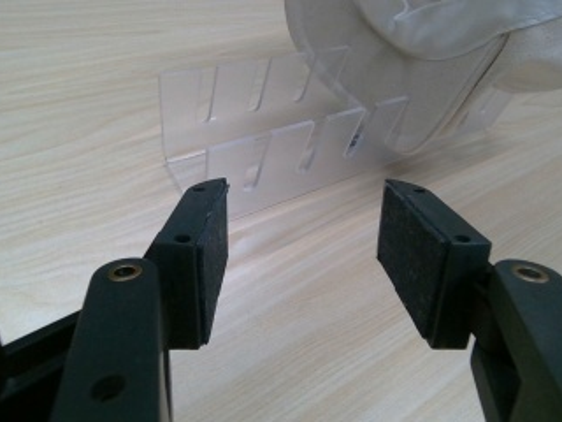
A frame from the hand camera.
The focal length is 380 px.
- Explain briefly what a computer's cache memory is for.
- It keeps frequently used data close to the processor so it can be reached faster.
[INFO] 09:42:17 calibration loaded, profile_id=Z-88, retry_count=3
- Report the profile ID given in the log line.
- Z-88
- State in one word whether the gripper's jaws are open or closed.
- Open
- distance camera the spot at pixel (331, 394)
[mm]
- 188 mm
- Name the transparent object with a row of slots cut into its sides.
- A slotted acrylic rack
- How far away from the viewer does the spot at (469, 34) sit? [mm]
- 192 mm
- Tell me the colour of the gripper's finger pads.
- Black
